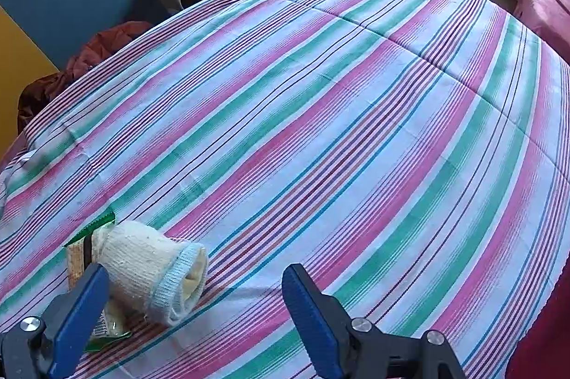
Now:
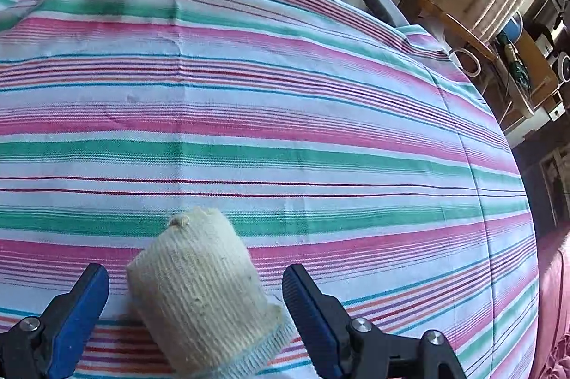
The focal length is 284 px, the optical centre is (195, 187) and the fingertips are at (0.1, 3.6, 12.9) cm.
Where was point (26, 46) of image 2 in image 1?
[16, 218]
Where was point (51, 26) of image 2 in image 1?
[21, 198]
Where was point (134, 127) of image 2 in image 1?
[86, 216]
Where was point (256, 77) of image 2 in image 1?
[132, 132]
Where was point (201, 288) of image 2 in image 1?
[121, 256]
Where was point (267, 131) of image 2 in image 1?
[150, 157]
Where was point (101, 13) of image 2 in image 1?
[40, 170]
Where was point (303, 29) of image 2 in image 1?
[148, 70]
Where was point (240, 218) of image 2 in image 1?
[158, 216]
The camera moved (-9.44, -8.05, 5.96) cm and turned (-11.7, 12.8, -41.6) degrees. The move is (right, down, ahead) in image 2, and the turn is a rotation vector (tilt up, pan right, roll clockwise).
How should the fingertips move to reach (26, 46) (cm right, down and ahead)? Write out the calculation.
Same point in image 1: (16, 218)
Lens distortion: large, but it mostly cancels out here
Without the rotation = (16, 218) rotated by (11.7, -12.8, 41.6) degrees = (-41, -19)
Shift in x = -41 - 26 = -67 px
Pixels from centre = -41 - 195 = -236 px
Depth = (focal length * move right - pixels from centre * move ahead) / shift = (284 * (-9.44) - (-236) * 5.96) / (-67) = (-2680.96 - (-1406.56)) / (-67) = -1274.4 / (-67) = 19.0 cm
Right of the camera: about -14.6 cm
Down from the camera: about -12.2 cm
From the fingertips = (right, down, depth) - fingertips = (-14.6, -12.2, 19.0) - (0.1, 3.6, 12.9) = (-14.7, -15.8, 6.1) cm
Between the fingers? no
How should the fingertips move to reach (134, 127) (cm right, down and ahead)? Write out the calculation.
Same point in image 1: (86, 216)
Lens distortion: small
Without the rotation = (86, 216) rotated by (11.7, -12.8, 41.6) degrees = (38, 46)
Shift in x = 38 - 134 = -96 px
Pixels from centre = 38 - 195 = -157 px
Depth = (focal length * move right - pixels from centre * move ahead) / shift = (284 * (-9.44) - (-157) * 5.96) / (-96) = (-2680.96 - (-935.72)) / (-96) = -1745.24 / (-96) = 18.2 cm
Right of the camera: about -4.0 cm
Down from the camera: about -4.0 cm
From the fingertips = (right, down, depth) - fingertips = (-4.0, -4.0, 18.2) - (0.1, 3.6, 12.9) = (-4.1, -7.6, 5.3) cm
Between the fingers? no
